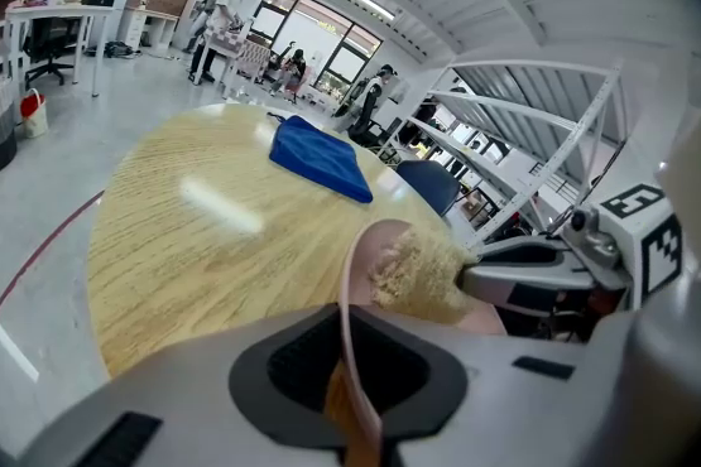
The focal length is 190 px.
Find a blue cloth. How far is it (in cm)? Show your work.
Pixel: (305, 150)
Edges: (276, 133), (365, 182)
Span in the image = sqrt((365 - 276)**2 + (182 - 133)**2) = 102 px
Actual span ~ 14.3 cm
Depth = focal length * actual span / span in the image = 190 * 14.3 / 102 = 26.6 cm
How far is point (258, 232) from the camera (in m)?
0.13
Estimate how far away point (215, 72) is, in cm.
243.1
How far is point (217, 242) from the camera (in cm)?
10.7
